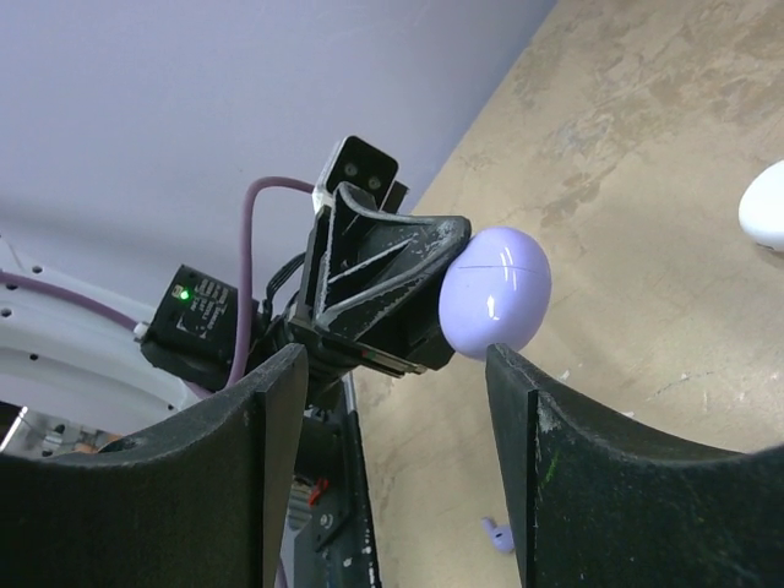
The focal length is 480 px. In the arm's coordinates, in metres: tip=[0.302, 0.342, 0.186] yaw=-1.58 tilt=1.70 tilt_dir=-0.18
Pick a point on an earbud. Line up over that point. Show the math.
Earbud: pixel (499, 533)
Spot straight below the gripper: (706, 509)
Offset right in the image ≈ -0.120 m
Offset up in the image ≈ 0.035 m (measured in the arm's xy plane; from this camera angle, the point appears below the landing spot)
Image right, in the arm's axes = (cos(yaw), sin(yaw)) = (cos(-1.58), sin(-1.58)) = (-0.009, -1.000)
Image up, in the arm's axes = (-sin(yaw), cos(yaw)) = (1.000, -0.009)
Move = offset right × image right + offset up × image up = -0.120 × (-0.009, -1.000) + 0.035 × (1.000, -0.009) = (0.036, 0.120) m
New position = tip + move = (0.302, 0.342) + (0.036, 0.120) = (0.338, 0.462) m
Length of the move = √(0.036² + 0.120²) = 0.125 m
Already lined up (within 0.02 m)? 0.125 ≥ 0.02, so no
